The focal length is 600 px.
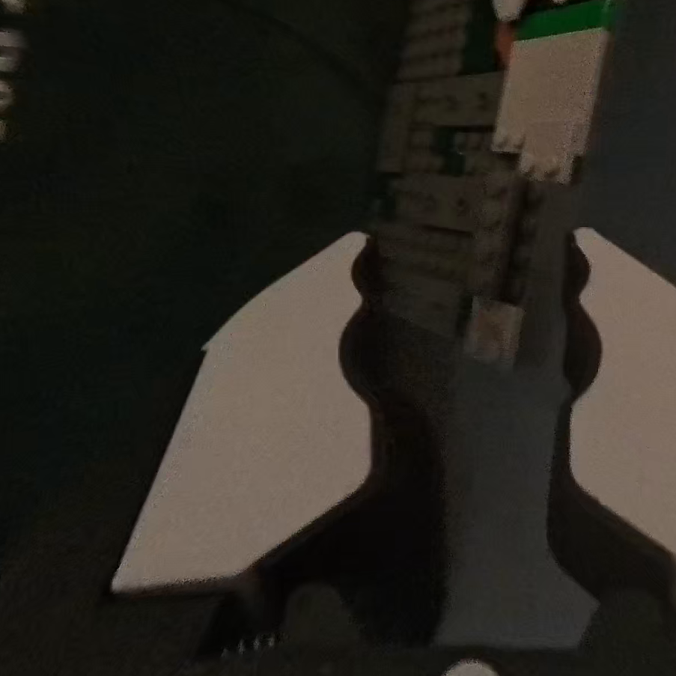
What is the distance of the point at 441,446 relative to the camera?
0.885 feet

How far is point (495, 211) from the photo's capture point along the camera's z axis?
0.15m

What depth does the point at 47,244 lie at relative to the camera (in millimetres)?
232

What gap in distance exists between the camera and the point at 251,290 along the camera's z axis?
0.892 feet

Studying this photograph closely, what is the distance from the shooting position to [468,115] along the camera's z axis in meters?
0.17

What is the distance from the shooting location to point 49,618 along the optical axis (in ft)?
0.23

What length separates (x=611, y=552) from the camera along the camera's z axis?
0.218 feet

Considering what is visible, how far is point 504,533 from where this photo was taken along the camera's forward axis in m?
0.24

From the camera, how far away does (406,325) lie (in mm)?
293
